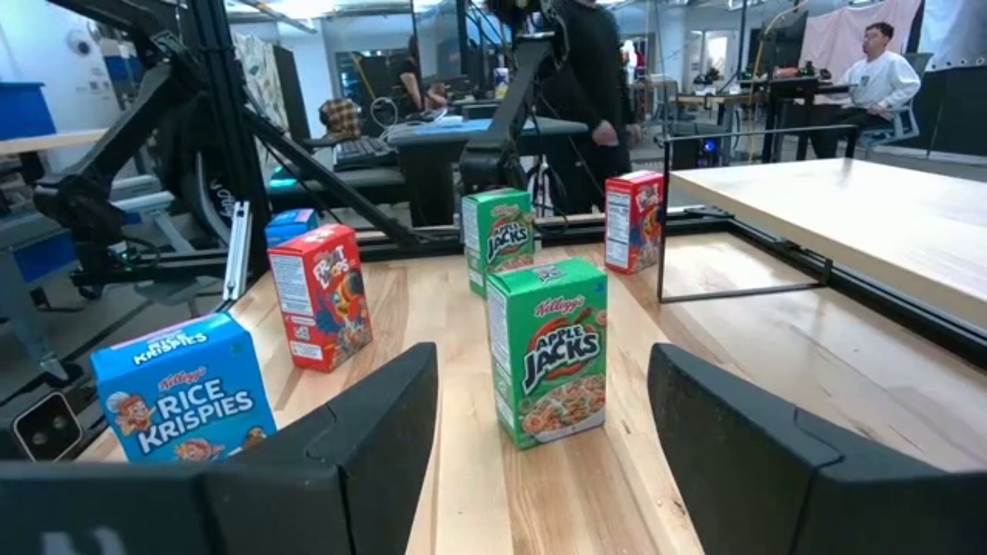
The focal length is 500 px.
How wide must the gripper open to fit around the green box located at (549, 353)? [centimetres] Close to 8.0 centimetres.
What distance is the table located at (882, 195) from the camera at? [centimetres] It's roughly 37.0 centimetres from the lens.
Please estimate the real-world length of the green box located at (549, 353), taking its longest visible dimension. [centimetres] close to 12.6 centimetres
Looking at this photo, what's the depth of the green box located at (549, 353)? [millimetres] It's roughly 332 millimetres from the lens.
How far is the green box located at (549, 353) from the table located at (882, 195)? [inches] About 11.0 inches.
